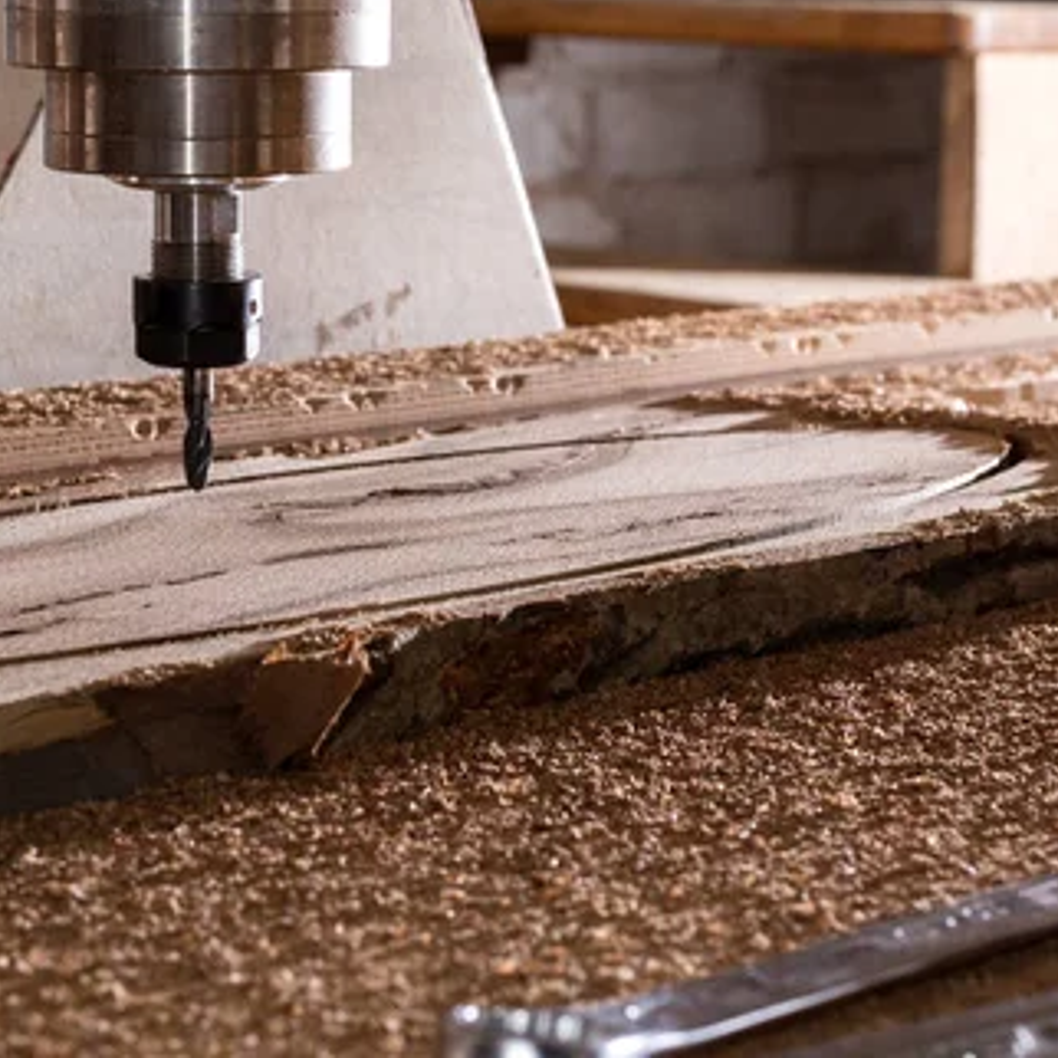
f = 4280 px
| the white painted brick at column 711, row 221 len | 0.18m |
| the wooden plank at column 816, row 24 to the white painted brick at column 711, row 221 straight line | 0.82m |
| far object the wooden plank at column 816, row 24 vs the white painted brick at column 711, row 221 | the white painted brick |
